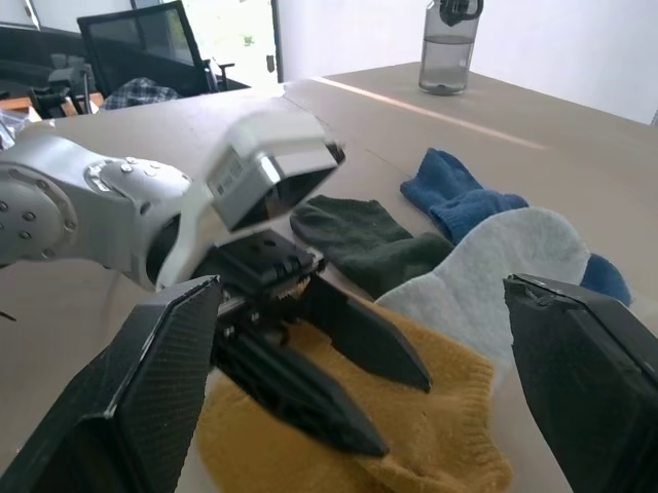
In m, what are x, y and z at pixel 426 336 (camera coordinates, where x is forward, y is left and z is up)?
(0.232, -0.059, -0.051)

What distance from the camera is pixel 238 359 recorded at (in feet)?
0.513

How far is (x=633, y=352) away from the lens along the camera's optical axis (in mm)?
62

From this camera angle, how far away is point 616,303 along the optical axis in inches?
2.89

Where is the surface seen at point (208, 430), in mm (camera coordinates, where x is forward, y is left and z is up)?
(200, 57, -91)

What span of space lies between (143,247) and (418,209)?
26.4cm

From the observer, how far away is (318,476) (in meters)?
0.177

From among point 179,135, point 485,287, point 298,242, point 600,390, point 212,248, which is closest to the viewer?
point 600,390

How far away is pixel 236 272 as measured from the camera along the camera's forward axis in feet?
0.554

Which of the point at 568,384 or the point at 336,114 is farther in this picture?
the point at 336,114

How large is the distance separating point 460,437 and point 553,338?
12.7 centimetres

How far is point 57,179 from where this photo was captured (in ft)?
0.638

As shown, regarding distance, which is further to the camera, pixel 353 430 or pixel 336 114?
pixel 336 114

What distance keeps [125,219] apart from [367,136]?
1.304ft

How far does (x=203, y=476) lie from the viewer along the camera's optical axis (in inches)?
7.52

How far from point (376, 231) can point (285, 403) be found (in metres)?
0.219

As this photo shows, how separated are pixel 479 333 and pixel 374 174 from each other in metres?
0.246

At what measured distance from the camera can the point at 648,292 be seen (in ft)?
0.961

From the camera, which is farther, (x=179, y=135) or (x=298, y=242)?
(x=179, y=135)

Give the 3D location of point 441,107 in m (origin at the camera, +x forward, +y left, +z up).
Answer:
(0.642, -0.188, 0.222)

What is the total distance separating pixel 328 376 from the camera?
0.494 ft

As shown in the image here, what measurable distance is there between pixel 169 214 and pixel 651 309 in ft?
1.047

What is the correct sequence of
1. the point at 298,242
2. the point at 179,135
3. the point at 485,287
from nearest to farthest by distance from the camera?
the point at 485,287 → the point at 298,242 → the point at 179,135
